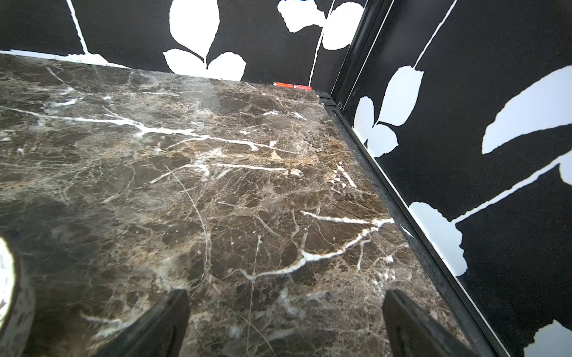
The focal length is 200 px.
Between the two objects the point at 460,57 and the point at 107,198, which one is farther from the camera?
the point at 460,57

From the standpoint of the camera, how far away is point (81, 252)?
151mm

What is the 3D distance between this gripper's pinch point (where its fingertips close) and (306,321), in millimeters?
81

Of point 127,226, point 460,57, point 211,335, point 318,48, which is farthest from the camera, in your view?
point 318,48

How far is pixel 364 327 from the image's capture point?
164mm

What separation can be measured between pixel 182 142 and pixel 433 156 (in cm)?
34.8

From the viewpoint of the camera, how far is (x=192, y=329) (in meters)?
0.14

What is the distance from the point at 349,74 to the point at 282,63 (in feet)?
0.48

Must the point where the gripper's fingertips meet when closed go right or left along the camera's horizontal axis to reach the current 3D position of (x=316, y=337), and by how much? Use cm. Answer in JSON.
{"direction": "right", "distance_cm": 2.5}

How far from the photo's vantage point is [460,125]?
264 mm

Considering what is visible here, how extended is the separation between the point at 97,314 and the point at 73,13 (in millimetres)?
391

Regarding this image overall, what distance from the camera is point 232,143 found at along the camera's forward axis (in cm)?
26.5

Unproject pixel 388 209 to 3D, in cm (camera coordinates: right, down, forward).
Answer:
(14.2, 3.3, 27.0)

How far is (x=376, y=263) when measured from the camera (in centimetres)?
20.3

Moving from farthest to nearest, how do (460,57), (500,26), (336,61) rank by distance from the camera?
(336,61)
(460,57)
(500,26)

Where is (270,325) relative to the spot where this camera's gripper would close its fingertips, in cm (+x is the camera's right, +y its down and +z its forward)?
(-1.0, 4.8, 5.5)

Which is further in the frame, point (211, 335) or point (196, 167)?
point (196, 167)

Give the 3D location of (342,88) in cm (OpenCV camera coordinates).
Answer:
(13.5, -20.0, 45.3)

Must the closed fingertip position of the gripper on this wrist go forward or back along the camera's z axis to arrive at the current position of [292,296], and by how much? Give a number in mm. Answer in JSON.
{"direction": "forward", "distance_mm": 70}

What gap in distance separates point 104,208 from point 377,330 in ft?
0.82

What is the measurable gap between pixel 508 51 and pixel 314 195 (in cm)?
25.7

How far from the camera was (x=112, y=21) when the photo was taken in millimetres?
304

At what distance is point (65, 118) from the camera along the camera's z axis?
0.23m

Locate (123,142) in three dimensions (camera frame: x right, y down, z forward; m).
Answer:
(-0.179, -0.043, 0.224)

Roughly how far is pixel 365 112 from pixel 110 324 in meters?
0.46

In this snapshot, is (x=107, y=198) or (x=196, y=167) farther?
(x=196, y=167)

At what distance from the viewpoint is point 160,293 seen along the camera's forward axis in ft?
0.48
